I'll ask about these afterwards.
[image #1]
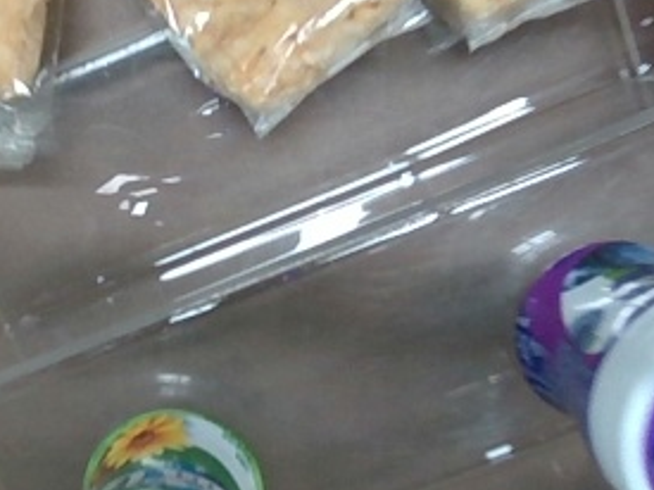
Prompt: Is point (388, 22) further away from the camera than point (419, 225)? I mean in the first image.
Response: No.

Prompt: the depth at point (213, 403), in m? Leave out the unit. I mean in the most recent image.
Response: 0.348

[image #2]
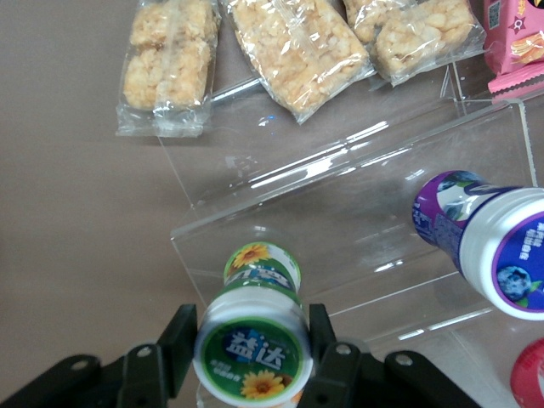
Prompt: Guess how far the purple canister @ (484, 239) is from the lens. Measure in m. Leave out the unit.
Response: 0.132

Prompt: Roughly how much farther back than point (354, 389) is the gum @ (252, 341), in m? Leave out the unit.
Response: 0.055

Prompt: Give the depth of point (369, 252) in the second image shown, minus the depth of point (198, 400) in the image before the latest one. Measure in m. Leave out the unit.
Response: -0.108

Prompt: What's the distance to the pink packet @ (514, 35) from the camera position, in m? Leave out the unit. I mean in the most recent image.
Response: 0.206

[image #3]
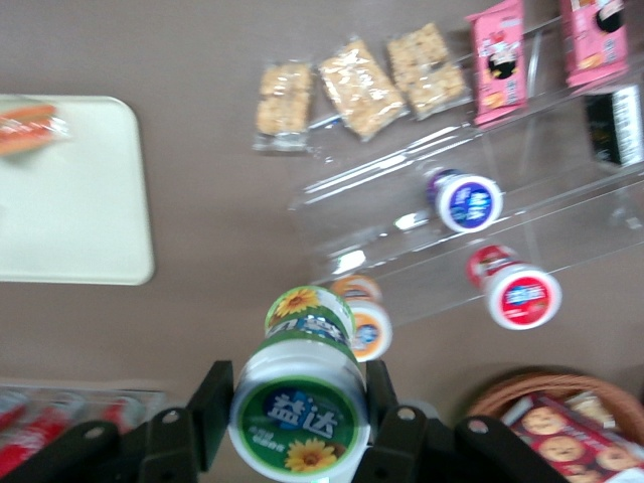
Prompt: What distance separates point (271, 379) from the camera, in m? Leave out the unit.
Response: 0.138

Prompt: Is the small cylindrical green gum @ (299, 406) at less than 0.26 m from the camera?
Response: Yes.

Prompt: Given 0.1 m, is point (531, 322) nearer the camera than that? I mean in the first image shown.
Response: No.

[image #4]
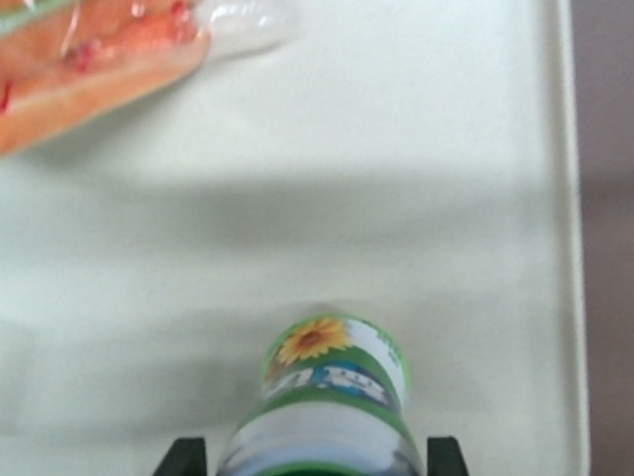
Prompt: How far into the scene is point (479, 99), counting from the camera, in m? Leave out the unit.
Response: 0.230

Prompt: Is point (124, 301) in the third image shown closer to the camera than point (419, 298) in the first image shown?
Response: No.

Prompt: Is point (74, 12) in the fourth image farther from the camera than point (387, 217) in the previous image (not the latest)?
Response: No.

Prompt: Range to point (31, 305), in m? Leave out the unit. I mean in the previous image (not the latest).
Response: 0.607

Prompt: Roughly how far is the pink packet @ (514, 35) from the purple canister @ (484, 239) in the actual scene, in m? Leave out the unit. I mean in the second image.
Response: 0.157

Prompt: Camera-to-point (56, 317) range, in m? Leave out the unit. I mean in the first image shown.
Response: 0.339

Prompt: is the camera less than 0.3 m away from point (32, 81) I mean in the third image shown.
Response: No.

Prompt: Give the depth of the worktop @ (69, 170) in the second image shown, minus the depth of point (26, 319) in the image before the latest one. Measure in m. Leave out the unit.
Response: -0.313

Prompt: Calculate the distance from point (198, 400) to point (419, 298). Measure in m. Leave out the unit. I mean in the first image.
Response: 0.092

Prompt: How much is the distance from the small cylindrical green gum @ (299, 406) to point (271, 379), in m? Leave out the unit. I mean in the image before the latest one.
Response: 0.014

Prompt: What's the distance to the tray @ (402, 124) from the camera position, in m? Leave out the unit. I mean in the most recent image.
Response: 0.236

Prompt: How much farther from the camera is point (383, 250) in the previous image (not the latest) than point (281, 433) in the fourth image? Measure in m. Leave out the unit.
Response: 0.407

